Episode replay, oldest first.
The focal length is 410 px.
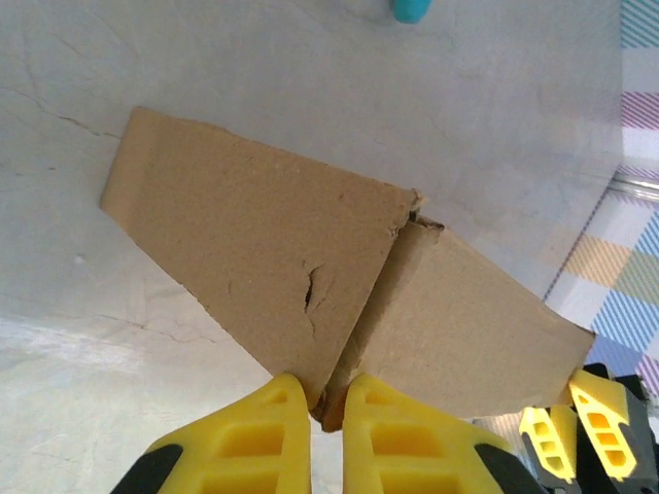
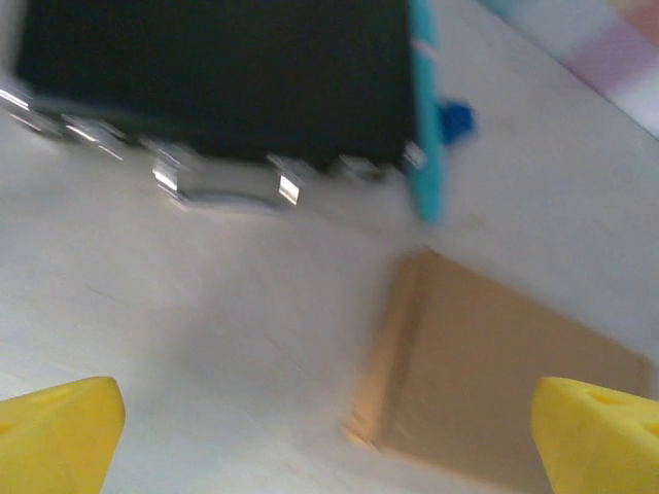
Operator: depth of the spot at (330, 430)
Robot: About 33.0 centimetres.
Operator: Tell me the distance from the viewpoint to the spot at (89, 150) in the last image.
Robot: About 30.9 centimetres.
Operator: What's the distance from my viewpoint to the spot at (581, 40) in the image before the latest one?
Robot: About 45.9 centimetres.
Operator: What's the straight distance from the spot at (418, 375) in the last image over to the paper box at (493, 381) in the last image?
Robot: About 7.1 centimetres.
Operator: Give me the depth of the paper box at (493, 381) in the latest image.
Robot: About 32.8 centimetres.
